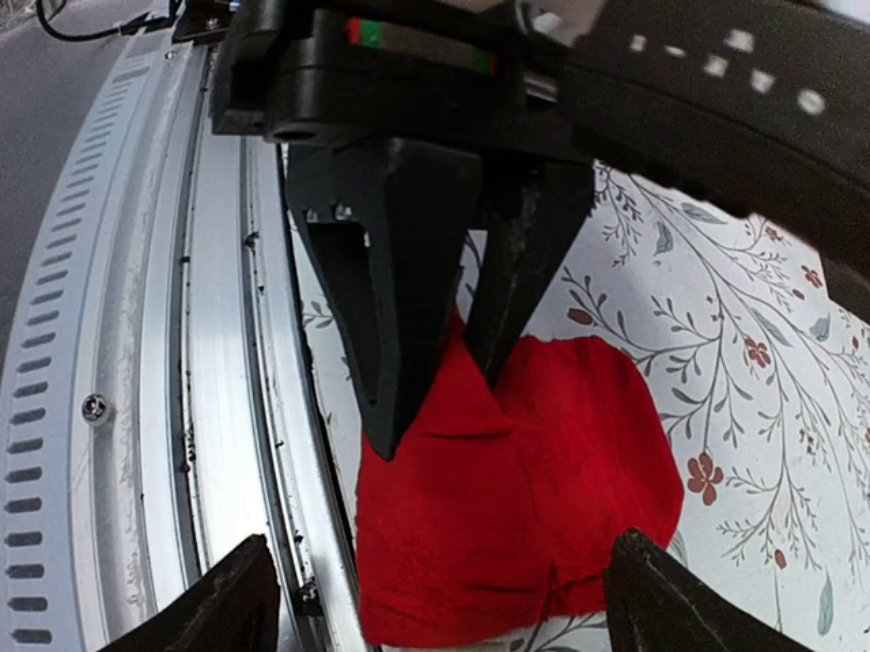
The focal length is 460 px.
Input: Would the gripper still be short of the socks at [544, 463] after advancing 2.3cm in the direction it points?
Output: Yes.
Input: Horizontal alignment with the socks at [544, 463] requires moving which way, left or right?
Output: Hmm, right.
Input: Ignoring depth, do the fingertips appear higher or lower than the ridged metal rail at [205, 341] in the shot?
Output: In the shot, the fingertips appear lower than the ridged metal rail at [205, 341].
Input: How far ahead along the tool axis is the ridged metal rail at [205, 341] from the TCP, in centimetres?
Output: Around 7.1cm forward.
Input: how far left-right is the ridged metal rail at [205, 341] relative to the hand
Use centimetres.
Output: About 8.3cm left, I think.
